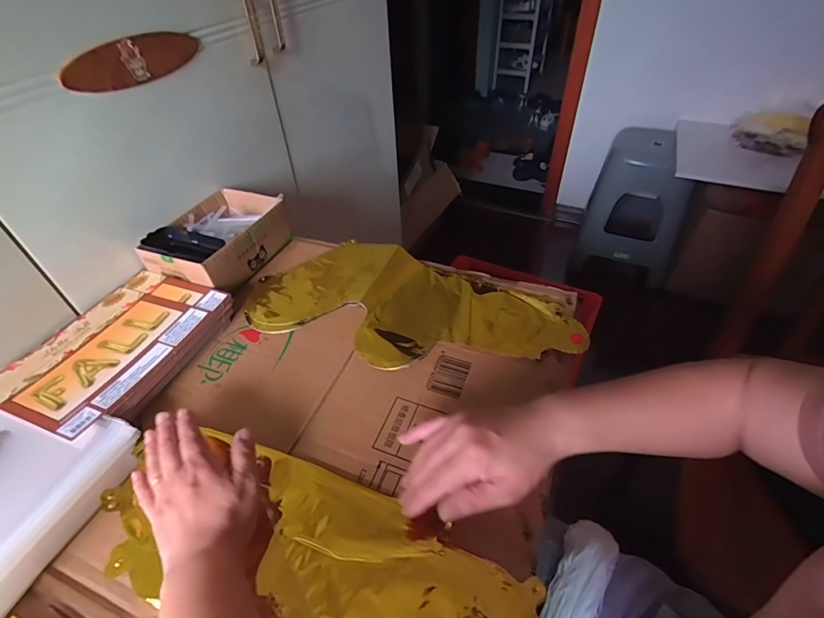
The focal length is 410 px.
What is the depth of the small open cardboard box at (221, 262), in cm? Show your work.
Edges: (165, 275), (281, 194)
True span ≈ 21.2 cm
Span in the image = √((281 - 165)² + (275 - 194)²) = 141 px
Depth = focal length · true span / span in the image = 410 · 21.2 / 141 = 61.6 cm
